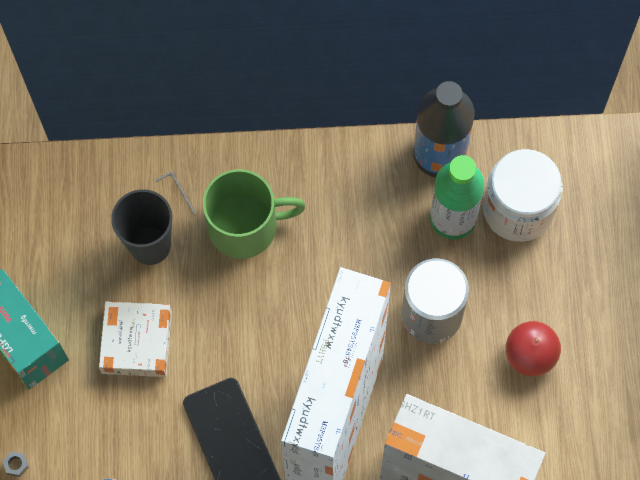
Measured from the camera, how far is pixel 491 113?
2941mm

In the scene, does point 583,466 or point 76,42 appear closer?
point 583,466

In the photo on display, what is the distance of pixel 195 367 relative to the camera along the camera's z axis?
2099 mm

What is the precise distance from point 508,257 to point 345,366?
0.426m

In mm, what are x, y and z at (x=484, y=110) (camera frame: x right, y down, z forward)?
(275, -216, 2928)

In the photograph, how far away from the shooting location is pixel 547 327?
2.060 meters

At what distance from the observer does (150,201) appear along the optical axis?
2.084m

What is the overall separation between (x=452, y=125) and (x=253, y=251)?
29.0 cm

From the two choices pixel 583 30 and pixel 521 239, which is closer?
pixel 521 239

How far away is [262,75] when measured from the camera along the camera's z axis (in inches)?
108.15

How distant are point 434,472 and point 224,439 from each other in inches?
11.58

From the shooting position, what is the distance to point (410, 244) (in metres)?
2.147

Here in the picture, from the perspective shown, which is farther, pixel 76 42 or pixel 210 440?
pixel 76 42

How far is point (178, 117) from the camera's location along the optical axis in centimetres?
289.0

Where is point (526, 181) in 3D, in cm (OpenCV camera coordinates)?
(24.3, -6.9, 206.8)

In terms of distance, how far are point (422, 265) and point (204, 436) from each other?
0.327 metres

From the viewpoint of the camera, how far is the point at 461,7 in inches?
100.55
